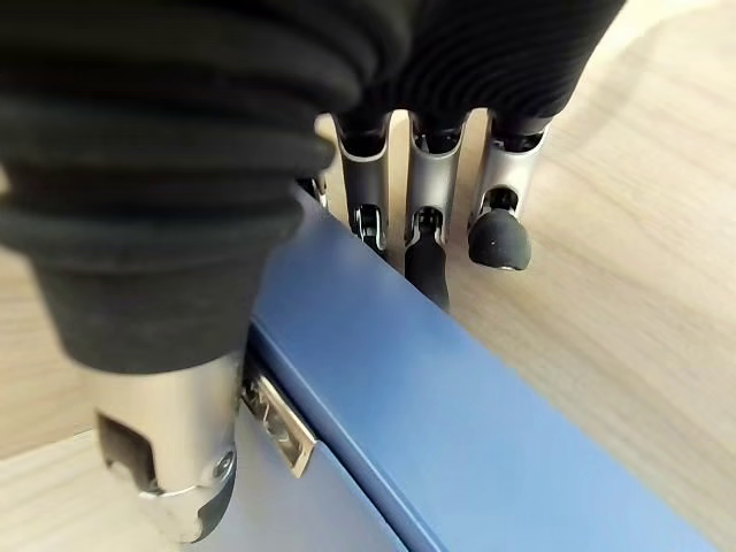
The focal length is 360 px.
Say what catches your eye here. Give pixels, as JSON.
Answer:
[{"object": "blue folder", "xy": [460, 426]}, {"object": "cabinet shelf", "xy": [621, 207]}]

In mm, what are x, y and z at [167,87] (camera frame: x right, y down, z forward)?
(-22, -25, 44)

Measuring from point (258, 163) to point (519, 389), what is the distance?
0.094 meters

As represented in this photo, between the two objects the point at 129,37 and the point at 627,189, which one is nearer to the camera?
the point at 129,37

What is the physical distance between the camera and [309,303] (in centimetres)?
10.1

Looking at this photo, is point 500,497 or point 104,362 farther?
point 500,497

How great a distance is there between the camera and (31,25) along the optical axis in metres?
0.037

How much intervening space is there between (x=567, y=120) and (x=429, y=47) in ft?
0.329

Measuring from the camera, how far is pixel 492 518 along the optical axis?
7.8 centimetres

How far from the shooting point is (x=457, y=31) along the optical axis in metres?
0.065

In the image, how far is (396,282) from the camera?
109 mm

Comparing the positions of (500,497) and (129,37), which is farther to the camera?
(500,497)

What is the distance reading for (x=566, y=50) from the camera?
0.225 feet

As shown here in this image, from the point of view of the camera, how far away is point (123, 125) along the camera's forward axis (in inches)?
1.70

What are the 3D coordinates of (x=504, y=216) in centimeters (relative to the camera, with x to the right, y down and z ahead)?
(5.8, -2.9, 13.8)

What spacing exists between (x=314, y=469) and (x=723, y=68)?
0.176m

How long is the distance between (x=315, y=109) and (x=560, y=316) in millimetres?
139

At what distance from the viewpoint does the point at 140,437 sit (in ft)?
0.238
